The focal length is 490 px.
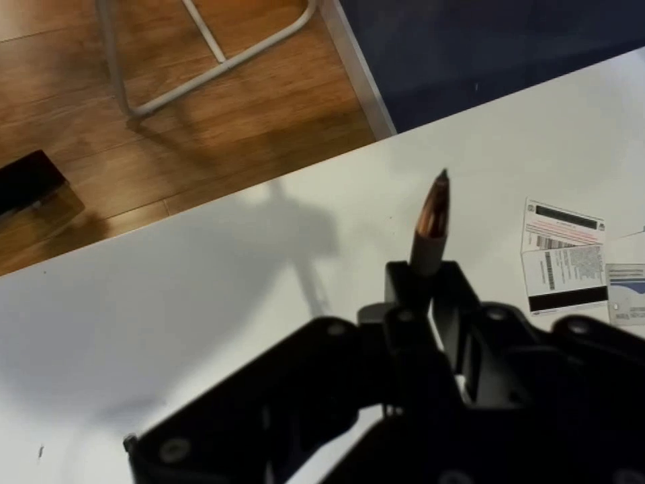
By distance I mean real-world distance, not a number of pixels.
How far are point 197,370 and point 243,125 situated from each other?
36.30 inches

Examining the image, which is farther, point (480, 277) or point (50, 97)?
point (50, 97)

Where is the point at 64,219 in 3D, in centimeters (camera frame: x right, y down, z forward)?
(-53.7, -4.7, 104.3)

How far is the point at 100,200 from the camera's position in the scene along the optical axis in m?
1.064

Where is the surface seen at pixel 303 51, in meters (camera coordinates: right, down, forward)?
(-0.047, -0.472, 1.224)

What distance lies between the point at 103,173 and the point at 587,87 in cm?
93.8

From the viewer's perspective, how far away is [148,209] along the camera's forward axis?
3.595 ft

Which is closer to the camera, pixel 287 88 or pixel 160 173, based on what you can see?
pixel 160 173

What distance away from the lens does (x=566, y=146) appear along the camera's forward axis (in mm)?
444

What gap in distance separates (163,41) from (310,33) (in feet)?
1.157

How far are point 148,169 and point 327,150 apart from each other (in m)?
0.427

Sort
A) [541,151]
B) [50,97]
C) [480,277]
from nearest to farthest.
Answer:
[480,277], [541,151], [50,97]

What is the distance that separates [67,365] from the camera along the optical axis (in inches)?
12.12

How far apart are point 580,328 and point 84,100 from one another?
1.151m

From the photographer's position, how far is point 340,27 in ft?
3.948

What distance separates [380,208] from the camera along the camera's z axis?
38.0 centimetres

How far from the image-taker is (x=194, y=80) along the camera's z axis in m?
1.115

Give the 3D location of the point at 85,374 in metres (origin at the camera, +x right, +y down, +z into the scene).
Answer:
(-0.147, 0.082, 0.310)

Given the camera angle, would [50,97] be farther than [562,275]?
Yes

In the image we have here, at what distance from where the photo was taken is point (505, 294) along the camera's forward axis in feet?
1.308

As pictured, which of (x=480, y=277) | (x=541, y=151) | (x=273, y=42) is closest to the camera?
(x=480, y=277)

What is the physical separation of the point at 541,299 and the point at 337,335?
1.125 ft

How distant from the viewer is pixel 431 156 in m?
0.401
